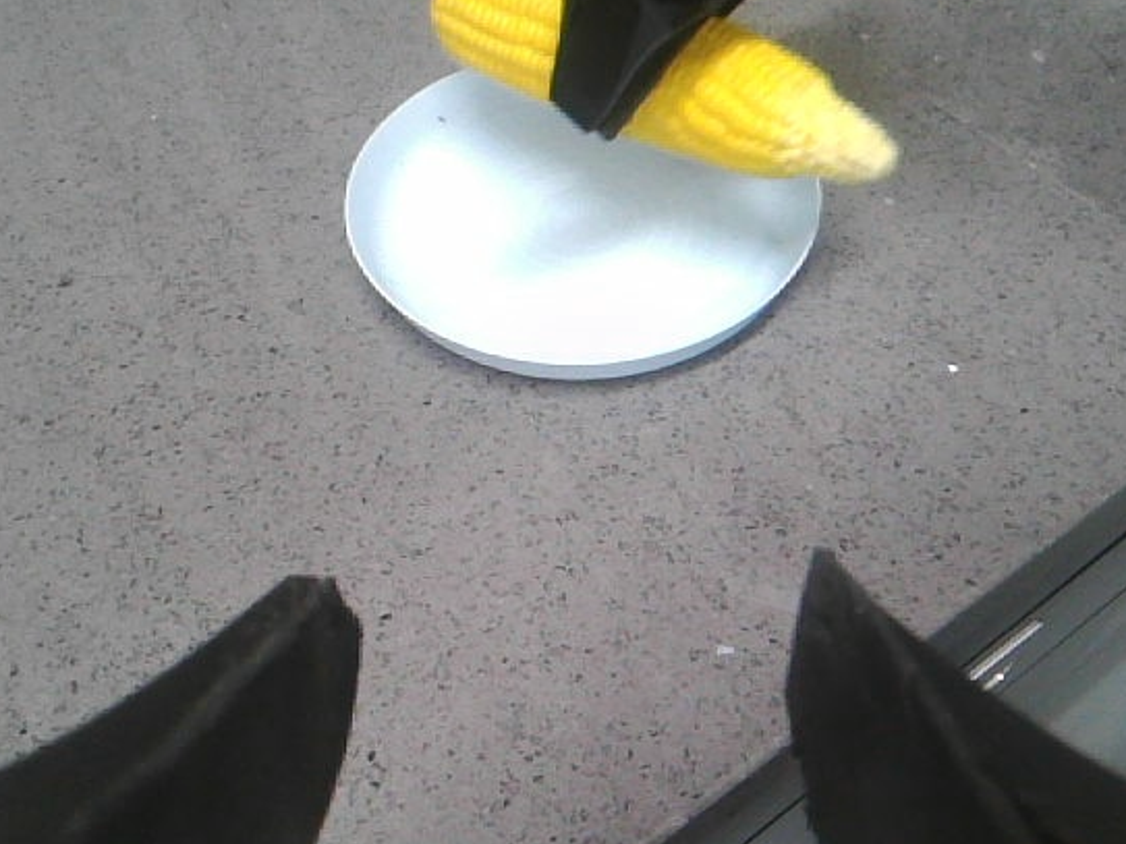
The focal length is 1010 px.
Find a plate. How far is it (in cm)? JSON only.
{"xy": [552, 251], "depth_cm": 39.5}
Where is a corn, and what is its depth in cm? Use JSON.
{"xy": [745, 106], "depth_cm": 32.2}
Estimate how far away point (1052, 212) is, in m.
0.403
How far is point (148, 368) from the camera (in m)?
0.370
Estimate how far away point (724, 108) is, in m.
0.325
